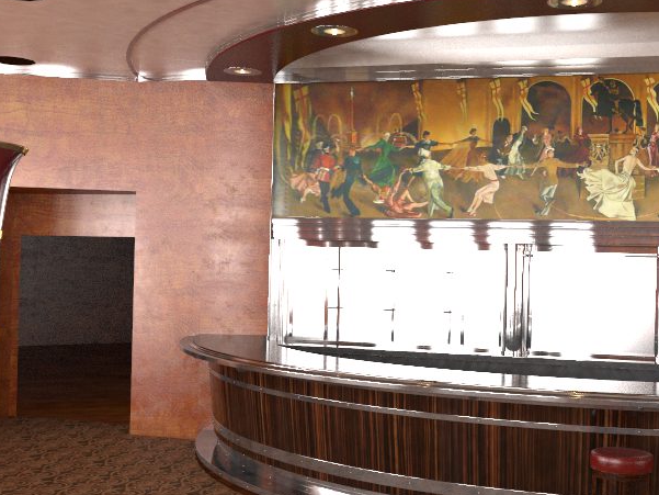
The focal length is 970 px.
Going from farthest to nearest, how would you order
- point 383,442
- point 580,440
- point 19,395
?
point 19,395
point 383,442
point 580,440

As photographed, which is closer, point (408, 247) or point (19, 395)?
point (408, 247)

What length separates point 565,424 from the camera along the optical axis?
19.4 feet

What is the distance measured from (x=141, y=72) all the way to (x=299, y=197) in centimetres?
198

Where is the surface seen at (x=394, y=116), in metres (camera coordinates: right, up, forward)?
(0.63, 1.26, 9.37)

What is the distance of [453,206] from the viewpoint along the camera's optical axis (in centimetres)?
916

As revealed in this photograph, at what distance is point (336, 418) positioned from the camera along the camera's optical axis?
266 inches

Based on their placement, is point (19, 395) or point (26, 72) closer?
point (26, 72)

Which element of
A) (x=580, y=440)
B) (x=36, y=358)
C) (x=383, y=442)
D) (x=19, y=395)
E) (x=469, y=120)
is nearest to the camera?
(x=580, y=440)

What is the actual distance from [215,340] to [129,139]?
241 centimetres

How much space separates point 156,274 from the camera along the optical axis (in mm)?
9829

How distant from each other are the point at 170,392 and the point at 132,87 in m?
3.09

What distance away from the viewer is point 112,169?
9.90m

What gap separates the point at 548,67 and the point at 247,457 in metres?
4.38

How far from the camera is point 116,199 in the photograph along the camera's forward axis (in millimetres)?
10519

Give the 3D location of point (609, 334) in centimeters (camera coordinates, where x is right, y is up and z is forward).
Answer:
(258, -80, 886)

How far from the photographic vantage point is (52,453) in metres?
8.82

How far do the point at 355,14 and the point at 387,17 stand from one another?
23cm

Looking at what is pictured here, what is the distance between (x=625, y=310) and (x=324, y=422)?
346 cm

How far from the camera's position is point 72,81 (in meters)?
9.85

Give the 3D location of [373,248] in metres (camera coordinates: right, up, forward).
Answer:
(0.44, -0.01, 9.62)

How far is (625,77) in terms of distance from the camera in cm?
867
